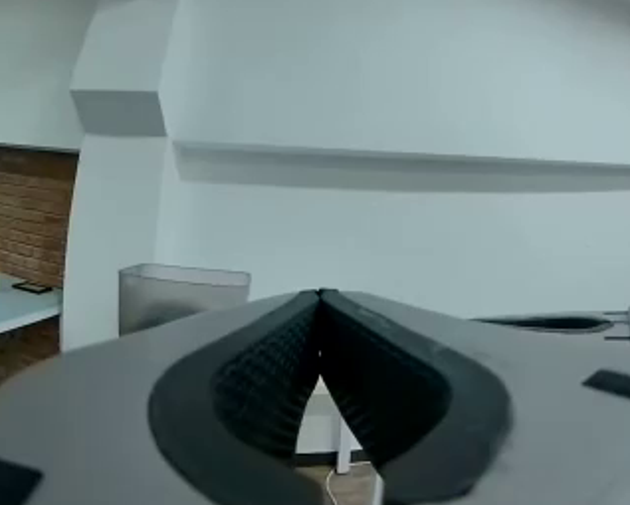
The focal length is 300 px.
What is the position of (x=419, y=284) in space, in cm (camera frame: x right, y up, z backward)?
(47.0, -15.8, -138.4)

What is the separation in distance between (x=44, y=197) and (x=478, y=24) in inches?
97.18

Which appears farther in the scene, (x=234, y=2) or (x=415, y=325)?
(x=234, y=2)

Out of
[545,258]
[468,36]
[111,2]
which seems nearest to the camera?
[111,2]

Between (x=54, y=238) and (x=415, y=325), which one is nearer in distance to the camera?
(x=415, y=325)

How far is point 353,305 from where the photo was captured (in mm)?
106

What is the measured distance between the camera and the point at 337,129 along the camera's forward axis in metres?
1.141

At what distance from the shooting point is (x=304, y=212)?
130.4cm

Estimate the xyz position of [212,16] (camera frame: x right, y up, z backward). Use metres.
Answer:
(-0.488, 1.045, -1.036)

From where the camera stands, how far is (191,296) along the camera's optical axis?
29.90 inches

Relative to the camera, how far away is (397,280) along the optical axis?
4.497 ft

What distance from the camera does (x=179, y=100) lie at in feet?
3.452

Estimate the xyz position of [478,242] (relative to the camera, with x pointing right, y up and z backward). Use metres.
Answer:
(0.797, 0.013, -1.403)

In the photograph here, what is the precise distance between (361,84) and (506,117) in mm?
766

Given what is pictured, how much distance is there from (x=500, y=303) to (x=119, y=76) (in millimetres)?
1988

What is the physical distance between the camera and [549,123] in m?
1.262

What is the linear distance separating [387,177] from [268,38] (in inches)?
33.33

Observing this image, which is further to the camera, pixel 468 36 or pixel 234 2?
pixel 468 36

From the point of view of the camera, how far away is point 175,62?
3.165 feet

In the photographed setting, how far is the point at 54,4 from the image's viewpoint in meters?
0.953

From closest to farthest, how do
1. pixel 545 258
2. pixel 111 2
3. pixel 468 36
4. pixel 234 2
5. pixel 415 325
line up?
pixel 415 325 → pixel 111 2 → pixel 234 2 → pixel 468 36 → pixel 545 258

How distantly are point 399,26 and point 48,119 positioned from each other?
1.785m

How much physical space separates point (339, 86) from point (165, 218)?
3.014 feet
